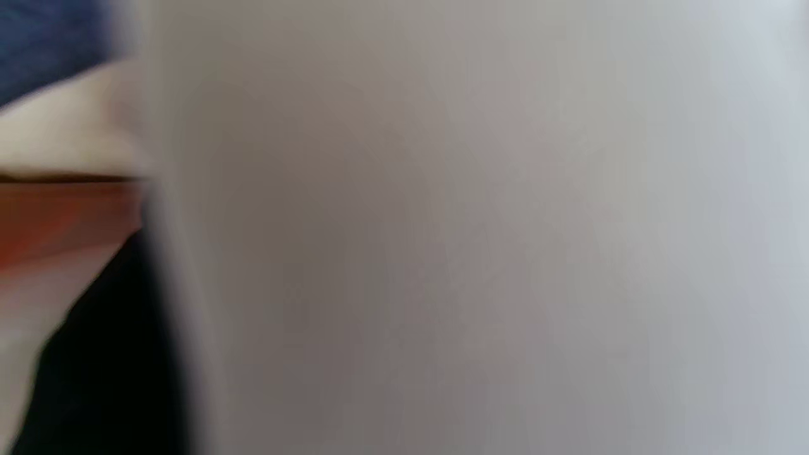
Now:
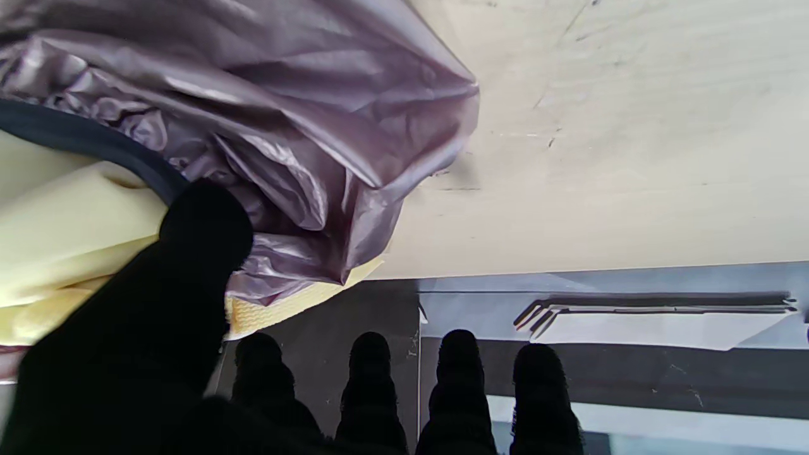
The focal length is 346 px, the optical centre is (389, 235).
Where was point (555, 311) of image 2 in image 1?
out of view
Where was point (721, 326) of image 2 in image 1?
out of view
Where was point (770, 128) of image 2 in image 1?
out of view
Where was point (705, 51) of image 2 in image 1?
out of view
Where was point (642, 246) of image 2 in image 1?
out of view
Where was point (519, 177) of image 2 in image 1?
out of view
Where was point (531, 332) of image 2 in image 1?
out of view
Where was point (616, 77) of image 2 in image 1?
out of view
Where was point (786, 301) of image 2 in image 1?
out of view
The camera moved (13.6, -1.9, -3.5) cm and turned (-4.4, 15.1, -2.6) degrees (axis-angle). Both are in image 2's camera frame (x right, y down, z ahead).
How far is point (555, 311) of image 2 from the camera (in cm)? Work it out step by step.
Match in image 1: out of view, so can't triangulate
Depth ≈ 39.3 cm
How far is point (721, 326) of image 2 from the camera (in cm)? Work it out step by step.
Match in image 1: out of view, so can't triangulate
Depth ≈ 34.5 cm
